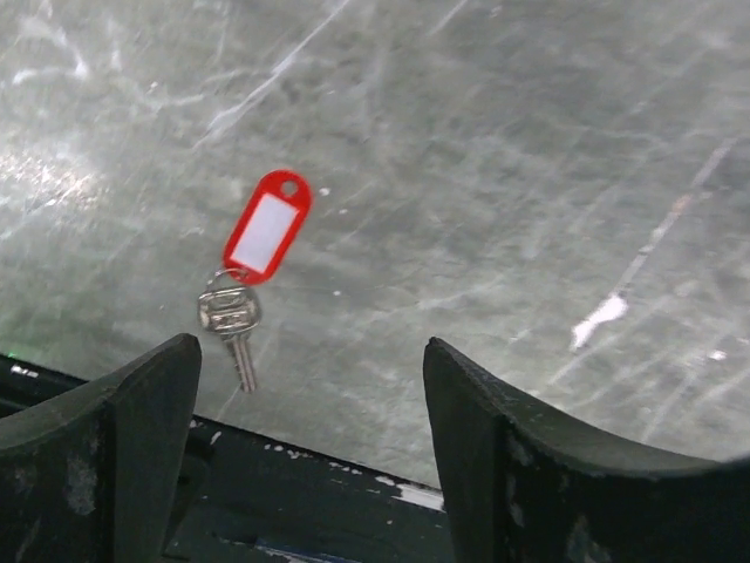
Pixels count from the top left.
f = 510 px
Q: how far from the red tag are the gripper tips right now
Answer in inches. Tell me briefly.
A: The red tag is located 2.7 inches from the end effector's fingertips.
